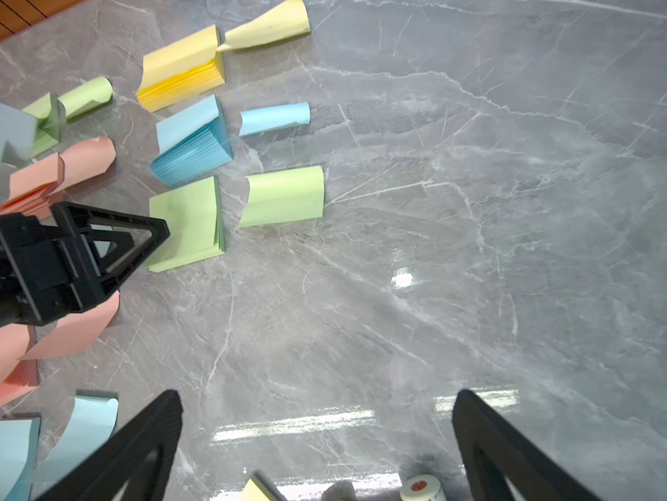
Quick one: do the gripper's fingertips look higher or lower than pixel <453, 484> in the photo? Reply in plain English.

In the photo, the gripper's fingertips appear higher than pixel <453, 484>.

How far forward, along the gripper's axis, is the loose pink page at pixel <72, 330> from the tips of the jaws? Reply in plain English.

I'd say 15.7 cm.

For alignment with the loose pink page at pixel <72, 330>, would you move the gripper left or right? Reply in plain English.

Left, that's it.

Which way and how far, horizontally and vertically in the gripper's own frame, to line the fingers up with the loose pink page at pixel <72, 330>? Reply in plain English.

Go 25.4 cm left and 11.5 cm down.

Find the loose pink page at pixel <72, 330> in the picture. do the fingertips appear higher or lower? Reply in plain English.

The fingertips are lower in the picture.

